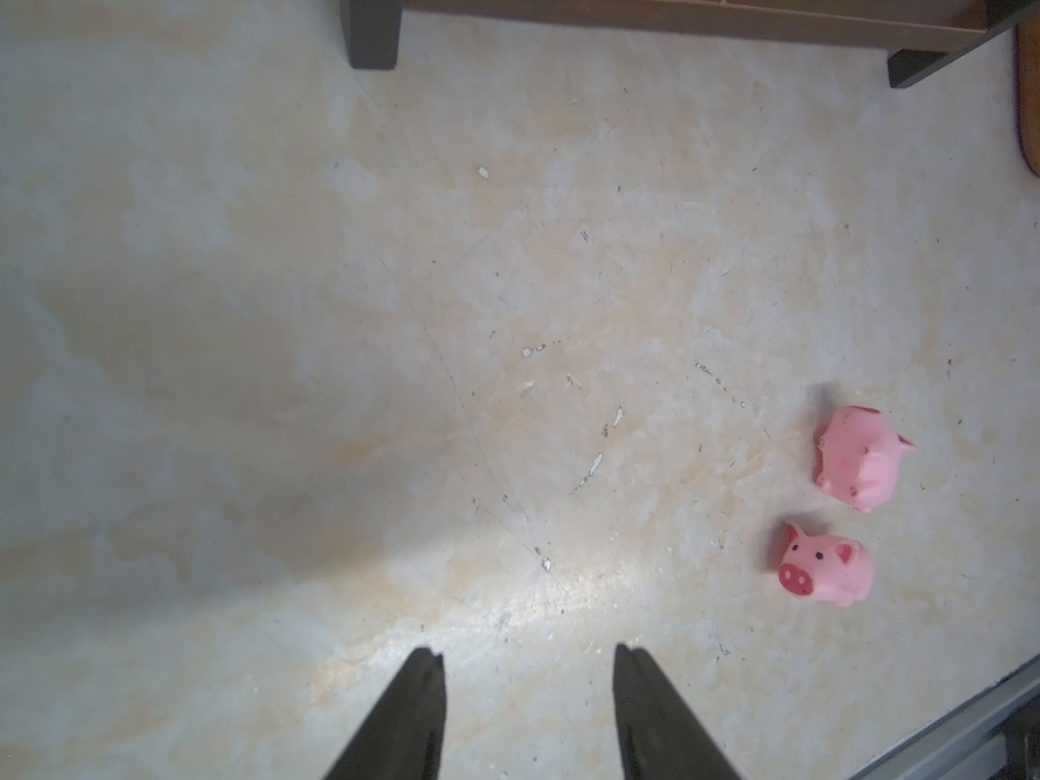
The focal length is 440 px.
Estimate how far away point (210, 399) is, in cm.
13.2
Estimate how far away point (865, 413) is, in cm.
20.5
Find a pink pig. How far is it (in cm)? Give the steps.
Location: (829, 564)
Opposite edges: (817, 600), (834, 536)
Apparent size = sqrt((834 - 817)^2 + (600 - 536)^2) = 66 px
Real size ≈ 2.8 cm
Depth = focal length * real size / apparent size = 440 * 2.8 / 66 = 18.7 cm
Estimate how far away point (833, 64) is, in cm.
22.5
